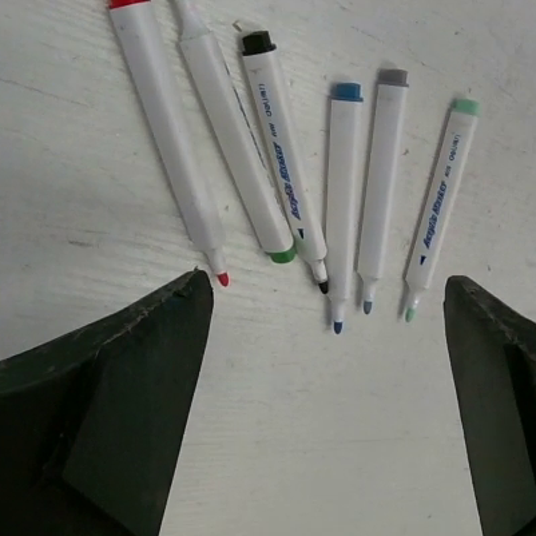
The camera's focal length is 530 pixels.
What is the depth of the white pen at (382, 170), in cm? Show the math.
Physical span ≈ 11.1 cm
Edge pixels: (366, 313), (394, 70)
Span in pixels = sqrt((394 - 366)^2 + (313 - 70)^2) = 245 px
Depth = focal length * physical span / span in pixels = 530 * 11.1 / 245 = 24.0 cm
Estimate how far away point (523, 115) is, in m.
0.279
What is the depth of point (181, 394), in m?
0.127
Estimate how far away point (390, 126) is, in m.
0.224
